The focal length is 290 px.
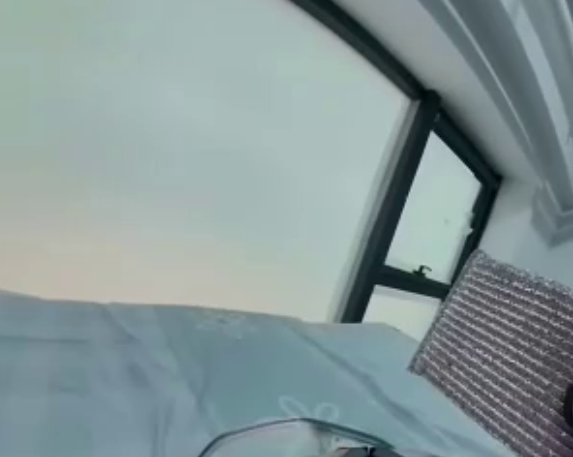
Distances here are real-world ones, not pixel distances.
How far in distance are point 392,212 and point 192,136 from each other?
2.682ft

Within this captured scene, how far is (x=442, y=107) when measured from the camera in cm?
125.4

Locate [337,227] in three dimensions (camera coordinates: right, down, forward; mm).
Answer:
(210, -8, 1229)

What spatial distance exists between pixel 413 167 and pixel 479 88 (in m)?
0.434

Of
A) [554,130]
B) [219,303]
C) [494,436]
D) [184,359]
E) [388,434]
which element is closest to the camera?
[494,436]

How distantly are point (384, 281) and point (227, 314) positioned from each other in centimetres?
88.3

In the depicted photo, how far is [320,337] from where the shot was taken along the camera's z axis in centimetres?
69.7

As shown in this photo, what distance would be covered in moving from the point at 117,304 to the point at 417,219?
4.296 feet

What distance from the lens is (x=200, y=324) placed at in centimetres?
61.3

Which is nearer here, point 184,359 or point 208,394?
point 208,394

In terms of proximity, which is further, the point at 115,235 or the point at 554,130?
the point at 554,130

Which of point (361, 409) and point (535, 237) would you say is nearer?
point (361, 409)

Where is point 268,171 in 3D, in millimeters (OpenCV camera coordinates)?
(-65, -196, 1054)

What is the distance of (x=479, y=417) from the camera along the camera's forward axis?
0.343 feet

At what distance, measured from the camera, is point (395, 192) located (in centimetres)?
121.6

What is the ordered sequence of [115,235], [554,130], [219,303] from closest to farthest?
1. [115,235]
2. [219,303]
3. [554,130]

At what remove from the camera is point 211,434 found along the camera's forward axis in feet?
0.974

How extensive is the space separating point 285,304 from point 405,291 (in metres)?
0.696

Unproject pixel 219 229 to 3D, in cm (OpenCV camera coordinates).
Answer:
(-22.2, 0.0, 101.7)

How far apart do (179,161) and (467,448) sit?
1013 mm

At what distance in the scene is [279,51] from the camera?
0.984m

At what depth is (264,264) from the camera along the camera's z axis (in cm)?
111.0

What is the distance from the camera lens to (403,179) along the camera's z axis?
1.221 metres
